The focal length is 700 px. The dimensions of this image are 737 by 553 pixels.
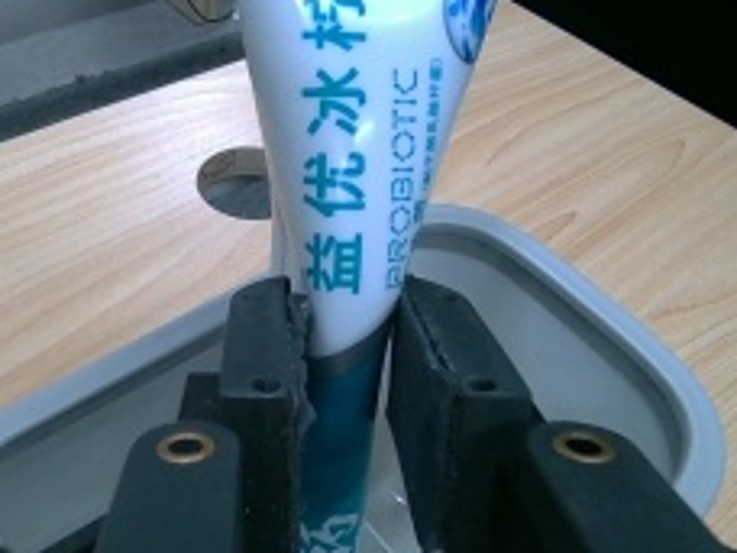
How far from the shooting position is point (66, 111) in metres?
1.250

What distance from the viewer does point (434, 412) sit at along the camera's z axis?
0.081 metres

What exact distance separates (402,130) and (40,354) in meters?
0.199

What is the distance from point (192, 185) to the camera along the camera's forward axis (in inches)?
12.10

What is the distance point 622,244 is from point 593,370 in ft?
0.651

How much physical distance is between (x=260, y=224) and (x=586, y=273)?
0.141 metres

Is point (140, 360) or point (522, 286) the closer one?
point (140, 360)

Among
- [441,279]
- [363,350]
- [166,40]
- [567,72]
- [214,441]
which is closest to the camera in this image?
[214,441]

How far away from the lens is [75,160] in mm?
305

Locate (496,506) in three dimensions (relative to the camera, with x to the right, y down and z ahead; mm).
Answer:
(14, 26, 81)

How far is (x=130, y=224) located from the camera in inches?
11.21

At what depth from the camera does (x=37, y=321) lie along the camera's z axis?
245mm

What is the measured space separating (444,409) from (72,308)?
0.688ft

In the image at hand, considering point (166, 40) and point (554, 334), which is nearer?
point (554, 334)

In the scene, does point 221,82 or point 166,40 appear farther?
point 166,40

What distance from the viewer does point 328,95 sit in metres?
0.081

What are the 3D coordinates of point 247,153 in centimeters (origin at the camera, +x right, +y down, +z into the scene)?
(-5.8, -5.8, 33.0)

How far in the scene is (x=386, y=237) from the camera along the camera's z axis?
0.088 metres

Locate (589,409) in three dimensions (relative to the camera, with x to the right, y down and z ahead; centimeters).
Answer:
(4.4, 2.7, 14.9)

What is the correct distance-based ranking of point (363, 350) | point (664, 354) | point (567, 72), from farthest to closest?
point (567, 72) > point (664, 354) > point (363, 350)

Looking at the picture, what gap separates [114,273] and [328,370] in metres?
0.198

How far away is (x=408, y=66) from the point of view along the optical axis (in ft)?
0.266

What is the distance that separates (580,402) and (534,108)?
27.4 centimetres
